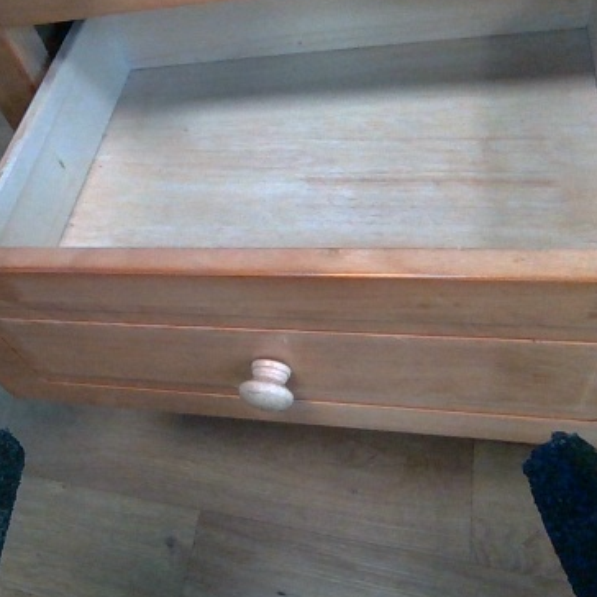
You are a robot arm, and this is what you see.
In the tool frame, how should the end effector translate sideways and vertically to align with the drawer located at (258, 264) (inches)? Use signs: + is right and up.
0.4, -1.8
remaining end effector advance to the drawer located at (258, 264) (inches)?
6.0
